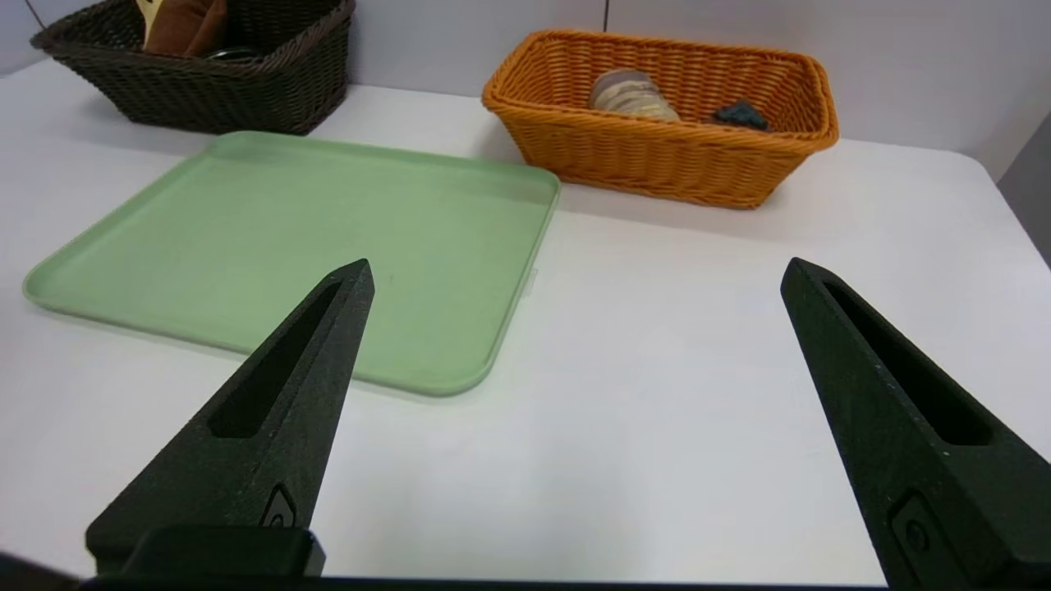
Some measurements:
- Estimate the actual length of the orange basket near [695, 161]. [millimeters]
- About 286 mm
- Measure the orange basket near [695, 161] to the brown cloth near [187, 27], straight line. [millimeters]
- About 578 mm
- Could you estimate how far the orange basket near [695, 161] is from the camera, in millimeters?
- About 449 mm
